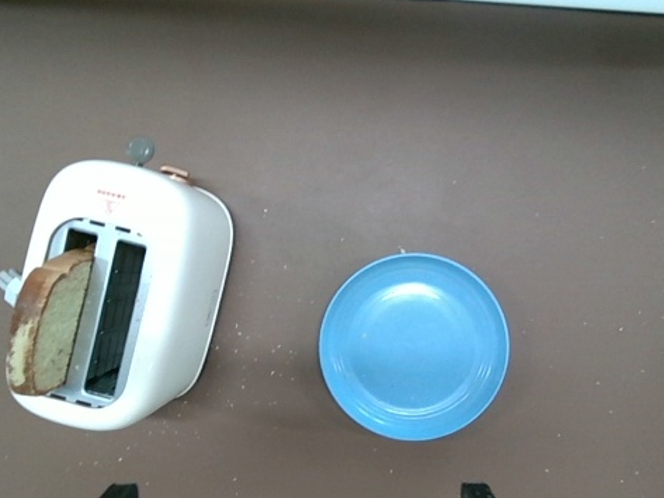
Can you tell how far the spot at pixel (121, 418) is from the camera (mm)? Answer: It's about 432 mm away.
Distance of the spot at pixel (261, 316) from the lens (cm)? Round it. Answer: Depth: 59 cm.
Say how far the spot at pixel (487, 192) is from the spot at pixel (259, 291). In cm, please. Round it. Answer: The distance is about 27 cm.
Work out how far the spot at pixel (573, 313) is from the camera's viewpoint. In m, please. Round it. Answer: Around 0.58 m.
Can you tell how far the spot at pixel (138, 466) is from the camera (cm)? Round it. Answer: Roughly 59 cm from the viewpoint.
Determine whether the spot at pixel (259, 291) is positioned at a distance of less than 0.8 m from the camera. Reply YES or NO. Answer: YES
